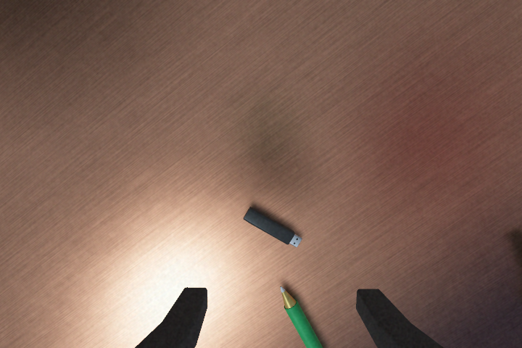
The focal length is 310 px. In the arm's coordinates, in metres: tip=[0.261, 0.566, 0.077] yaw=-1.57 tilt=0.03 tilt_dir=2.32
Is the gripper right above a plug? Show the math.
Plug: pixel (272, 227)
Where the gripper would land: (275, 226)
Gap right in the picture: about -0.002 m
Gap up in the picture: about 0.000 m
Picture right, in the arm's axes = (cos(yaw), sin(yaw)) = (cos(-1.57), sin(-1.57)) = (0.001, -1.000)
Picture up, in the arm's axes = (-sin(yaw), cos(yaw)) = (1.000, 0.001)
Move = gap right * picture right + gap up * picture up = -0.002 * (0.001, -1.000) + 0.000 * (1.000, 0.001) = (0.000, 0.002) m
Target = tip + move = (0.261, 0.566) + (0.000, 0.002) = (0.261, 0.568) m
Distance to move = sqrt(0.000^2 + 0.002^2) = 0.002 m
Lined up (within 0.02 m)? 0.002 < 0.02, so yes
